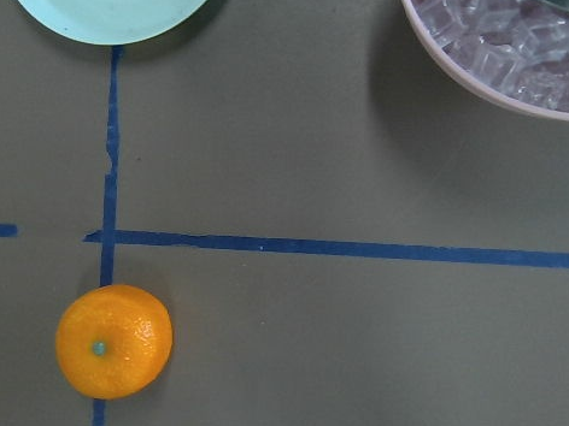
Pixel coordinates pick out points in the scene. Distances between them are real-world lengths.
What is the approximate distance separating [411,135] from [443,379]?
0.17 m

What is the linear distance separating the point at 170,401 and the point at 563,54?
34.2 cm

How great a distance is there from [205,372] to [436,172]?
0.703 feet

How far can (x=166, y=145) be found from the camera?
0.40 meters

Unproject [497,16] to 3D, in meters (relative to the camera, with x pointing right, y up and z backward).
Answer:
(0.127, 0.117, -0.332)

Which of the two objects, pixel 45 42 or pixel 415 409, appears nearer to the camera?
pixel 415 409

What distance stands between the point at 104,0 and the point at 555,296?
37.8 centimetres

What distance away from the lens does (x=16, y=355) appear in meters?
0.41

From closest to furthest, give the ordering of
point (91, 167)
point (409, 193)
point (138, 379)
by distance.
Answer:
1. point (138, 379)
2. point (409, 193)
3. point (91, 167)

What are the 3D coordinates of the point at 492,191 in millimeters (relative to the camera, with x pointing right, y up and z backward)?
(139, 14, -378)

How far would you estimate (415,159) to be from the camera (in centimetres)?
38.3

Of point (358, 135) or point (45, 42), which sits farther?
point (45, 42)

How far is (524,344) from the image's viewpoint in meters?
0.38

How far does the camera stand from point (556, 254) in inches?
14.70

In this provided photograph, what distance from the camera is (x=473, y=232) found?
1.244 feet

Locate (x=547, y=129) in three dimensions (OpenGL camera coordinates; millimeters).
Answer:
(175, 56, -374)

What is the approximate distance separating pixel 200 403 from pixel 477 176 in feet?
0.82

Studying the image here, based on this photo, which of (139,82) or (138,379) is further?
(139,82)

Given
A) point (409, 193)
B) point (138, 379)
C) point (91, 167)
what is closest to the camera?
point (138, 379)

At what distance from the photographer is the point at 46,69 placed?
16.24 inches

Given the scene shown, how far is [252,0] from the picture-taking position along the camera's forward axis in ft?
1.30

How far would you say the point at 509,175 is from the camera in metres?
0.38

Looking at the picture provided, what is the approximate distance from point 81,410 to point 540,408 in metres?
0.32
